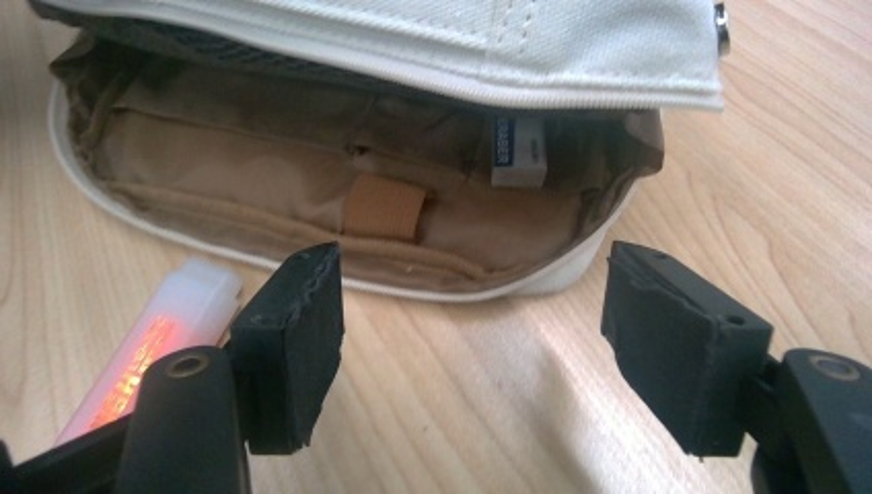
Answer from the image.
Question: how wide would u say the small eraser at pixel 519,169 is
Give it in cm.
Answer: I'd estimate 1.7 cm.

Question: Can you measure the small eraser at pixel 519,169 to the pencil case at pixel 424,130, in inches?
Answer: Approximately 1.7 in.

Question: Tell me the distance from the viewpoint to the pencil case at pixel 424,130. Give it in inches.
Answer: It's 6.8 in away.

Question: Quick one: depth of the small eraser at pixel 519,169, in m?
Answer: The camera is 0.152 m from the small eraser at pixel 519,169.

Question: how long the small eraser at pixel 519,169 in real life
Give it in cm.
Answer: 2.5 cm or so.

